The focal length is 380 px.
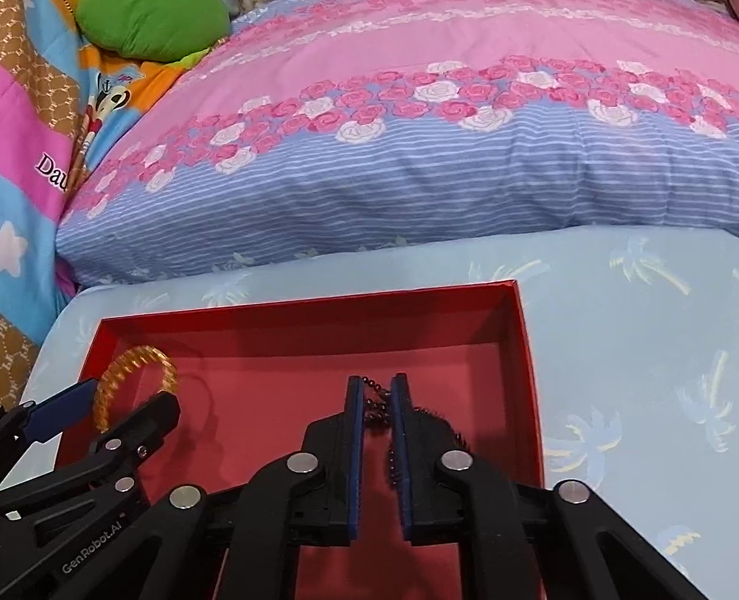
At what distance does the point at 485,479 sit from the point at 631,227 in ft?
0.688

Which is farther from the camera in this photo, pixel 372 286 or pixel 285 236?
pixel 285 236

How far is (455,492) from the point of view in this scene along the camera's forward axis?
6.9 centimetres

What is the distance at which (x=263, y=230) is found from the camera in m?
0.284

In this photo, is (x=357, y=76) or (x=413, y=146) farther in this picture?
(x=357, y=76)

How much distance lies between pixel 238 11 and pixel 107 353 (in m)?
0.930

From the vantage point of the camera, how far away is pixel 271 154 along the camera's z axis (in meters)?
0.273

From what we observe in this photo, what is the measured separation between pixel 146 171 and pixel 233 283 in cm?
20.2

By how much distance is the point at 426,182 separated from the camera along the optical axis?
0.234 meters

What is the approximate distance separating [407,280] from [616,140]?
0.174 m

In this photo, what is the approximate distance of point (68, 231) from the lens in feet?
1.086

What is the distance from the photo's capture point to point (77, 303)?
0.312 metres

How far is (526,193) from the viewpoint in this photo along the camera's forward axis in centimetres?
22.2

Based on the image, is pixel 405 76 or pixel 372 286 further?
pixel 405 76

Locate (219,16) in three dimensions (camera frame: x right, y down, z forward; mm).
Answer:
(-329, -615, 605)

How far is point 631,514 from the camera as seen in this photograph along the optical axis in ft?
0.372

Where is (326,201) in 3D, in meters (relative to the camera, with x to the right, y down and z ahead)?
(-0.030, -0.068, 0.257)

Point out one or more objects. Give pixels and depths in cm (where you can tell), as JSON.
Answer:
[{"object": "dark bead chain", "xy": [382, 404]}, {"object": "bare bench", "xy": [678, 373], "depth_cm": 13.9}]
